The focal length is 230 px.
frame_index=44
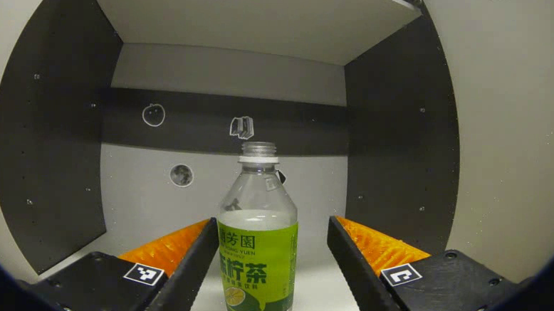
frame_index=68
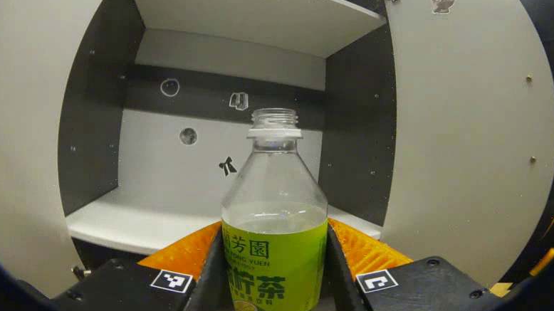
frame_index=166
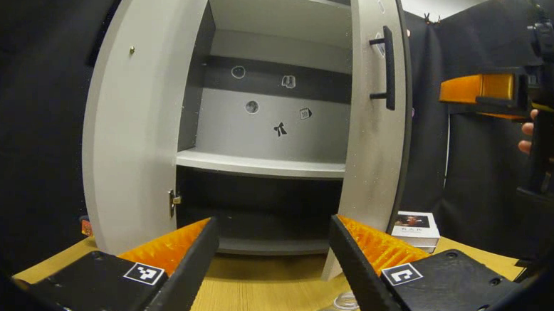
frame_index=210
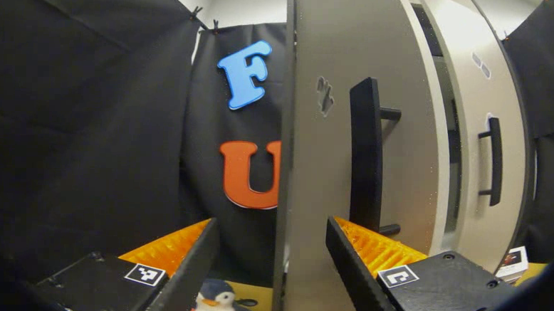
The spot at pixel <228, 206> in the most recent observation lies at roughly 86.7 centimetres from the camera.
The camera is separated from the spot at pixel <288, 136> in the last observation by 35.4 centimetres.
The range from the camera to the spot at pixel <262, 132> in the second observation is 11.8 centimetres.
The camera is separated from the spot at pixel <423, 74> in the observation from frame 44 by 24.5 centimetres.
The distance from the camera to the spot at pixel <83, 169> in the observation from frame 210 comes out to 44.6 centimetres.
